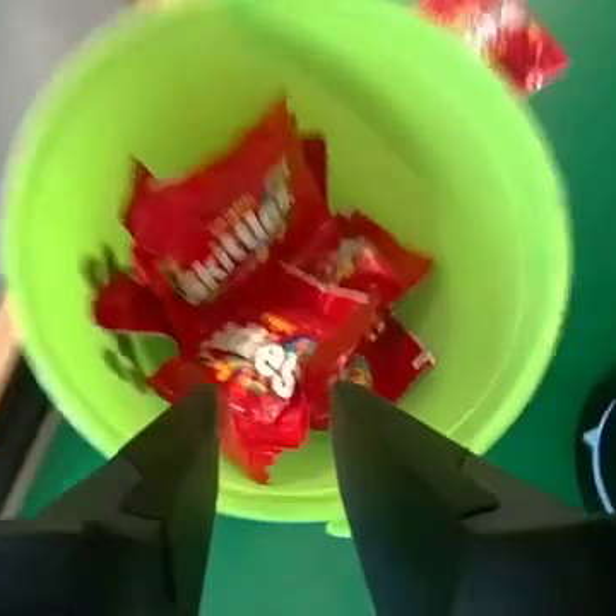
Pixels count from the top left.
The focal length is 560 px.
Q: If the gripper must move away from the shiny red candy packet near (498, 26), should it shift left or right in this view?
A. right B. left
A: B.
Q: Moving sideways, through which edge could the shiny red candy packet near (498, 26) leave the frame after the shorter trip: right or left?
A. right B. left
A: A.
